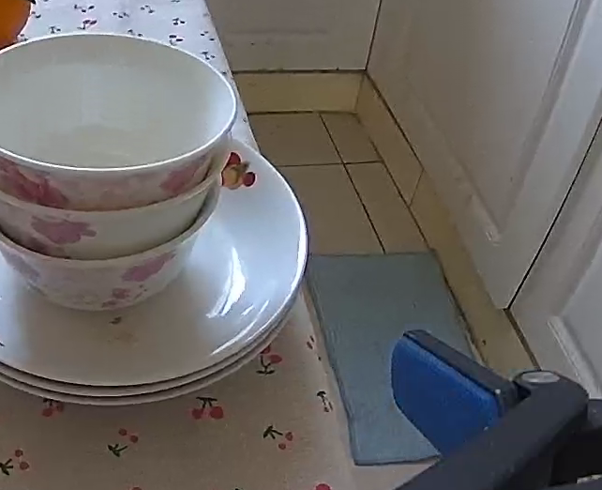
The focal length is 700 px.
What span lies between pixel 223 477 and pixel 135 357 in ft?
0.214

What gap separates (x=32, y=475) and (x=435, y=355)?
20.2cm

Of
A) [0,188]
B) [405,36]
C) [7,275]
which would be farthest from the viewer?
[405,36]

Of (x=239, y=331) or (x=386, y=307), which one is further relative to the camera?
(x=386, y=307)

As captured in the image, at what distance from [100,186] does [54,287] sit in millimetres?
65

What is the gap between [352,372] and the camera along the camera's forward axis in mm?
1004

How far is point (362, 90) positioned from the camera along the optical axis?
1.427 metres

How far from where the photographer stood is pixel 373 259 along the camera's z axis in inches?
46.14

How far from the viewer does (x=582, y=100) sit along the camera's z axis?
30.60 inches

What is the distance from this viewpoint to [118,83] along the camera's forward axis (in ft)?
1.013

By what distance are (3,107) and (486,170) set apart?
837 millimetres

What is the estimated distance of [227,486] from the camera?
275mm

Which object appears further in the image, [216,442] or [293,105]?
[293,105]

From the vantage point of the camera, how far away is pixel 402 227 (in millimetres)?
1242

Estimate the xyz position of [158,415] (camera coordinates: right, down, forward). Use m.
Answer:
(-0.060, 0.074, 0.292)

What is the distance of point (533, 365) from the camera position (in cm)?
93.0

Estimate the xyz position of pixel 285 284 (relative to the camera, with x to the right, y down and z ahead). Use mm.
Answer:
(-7, 18, 321)
